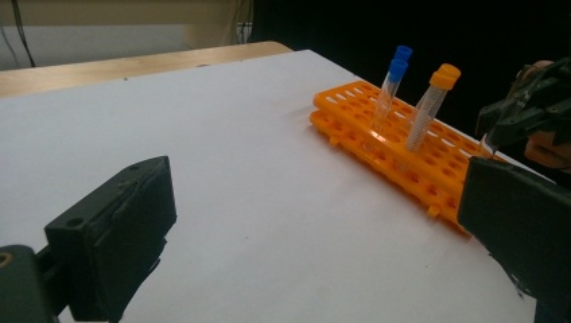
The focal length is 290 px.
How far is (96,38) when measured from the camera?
1.917 m

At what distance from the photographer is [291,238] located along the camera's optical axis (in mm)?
255

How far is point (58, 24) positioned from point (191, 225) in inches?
58.05

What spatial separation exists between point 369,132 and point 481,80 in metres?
0.809

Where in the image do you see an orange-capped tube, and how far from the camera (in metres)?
(431, 101), 0.288 metres

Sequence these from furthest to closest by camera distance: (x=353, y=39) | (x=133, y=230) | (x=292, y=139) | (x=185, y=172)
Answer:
(x=353, y=39) > (x=292, y=139) > (x=185, y=172) > (x=133, y=230)

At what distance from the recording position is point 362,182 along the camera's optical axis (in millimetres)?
336

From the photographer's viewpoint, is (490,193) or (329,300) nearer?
(490,193)

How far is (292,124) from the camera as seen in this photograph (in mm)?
396

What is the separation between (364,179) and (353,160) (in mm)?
32

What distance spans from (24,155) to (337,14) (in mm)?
1263

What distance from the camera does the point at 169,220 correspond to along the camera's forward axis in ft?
0.282

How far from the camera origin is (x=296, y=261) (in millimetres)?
238

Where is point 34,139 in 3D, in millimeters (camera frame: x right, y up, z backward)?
(-234, 21, -271)

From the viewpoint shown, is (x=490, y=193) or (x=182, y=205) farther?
(x=182, y=205)

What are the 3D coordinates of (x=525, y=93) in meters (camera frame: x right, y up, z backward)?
(0.219, 0.062, -0.264)

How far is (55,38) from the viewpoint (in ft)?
5.883

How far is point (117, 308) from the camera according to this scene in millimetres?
64
